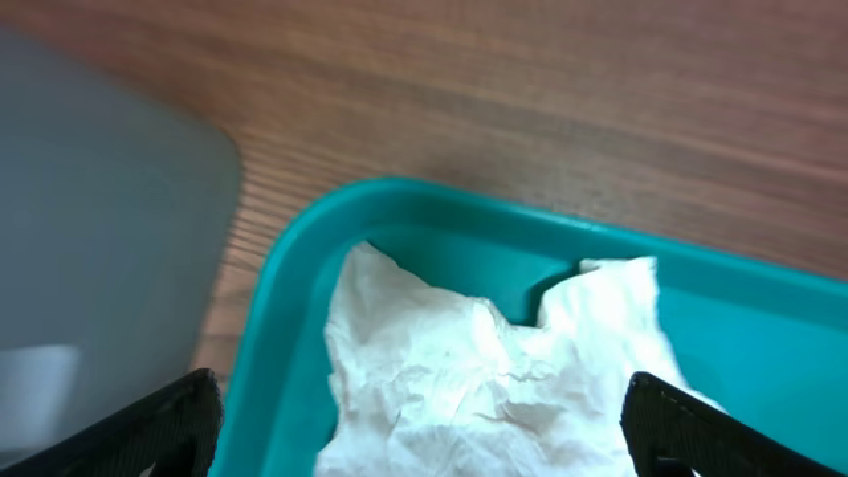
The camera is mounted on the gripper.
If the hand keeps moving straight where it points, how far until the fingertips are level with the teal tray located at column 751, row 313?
Estimated 6 centimetres.
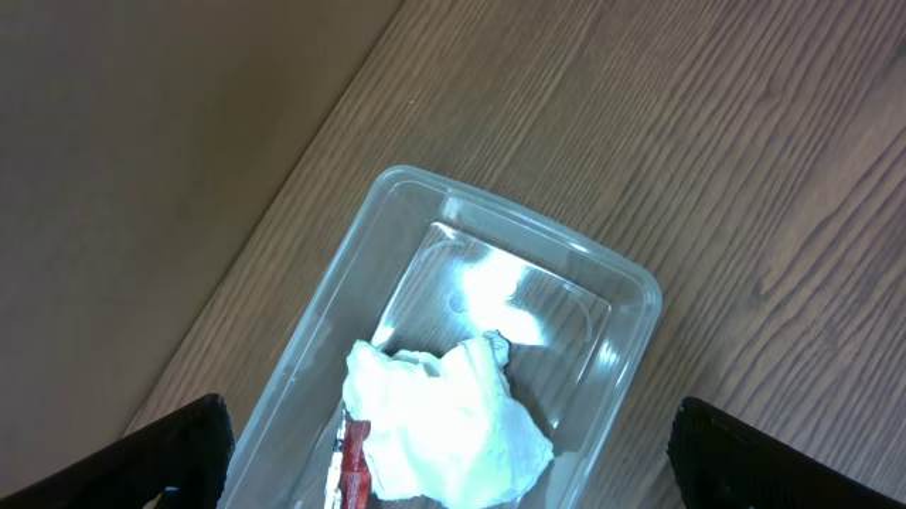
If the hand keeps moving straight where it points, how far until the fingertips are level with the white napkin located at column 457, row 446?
Estimated 16 centimetres.
